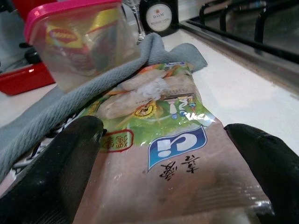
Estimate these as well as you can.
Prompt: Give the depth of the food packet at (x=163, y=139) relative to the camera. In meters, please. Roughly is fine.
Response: Around 0.10 meters.

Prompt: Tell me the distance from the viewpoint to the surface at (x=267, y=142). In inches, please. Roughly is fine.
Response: Around 3 inches.

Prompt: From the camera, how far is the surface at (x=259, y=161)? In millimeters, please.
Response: Around 75 millimeters.

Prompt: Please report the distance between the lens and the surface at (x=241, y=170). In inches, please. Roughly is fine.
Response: Around 3 inches.

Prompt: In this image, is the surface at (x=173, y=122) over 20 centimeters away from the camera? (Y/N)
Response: N.

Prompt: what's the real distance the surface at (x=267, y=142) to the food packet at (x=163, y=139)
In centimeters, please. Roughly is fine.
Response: Around 5 centimeters.

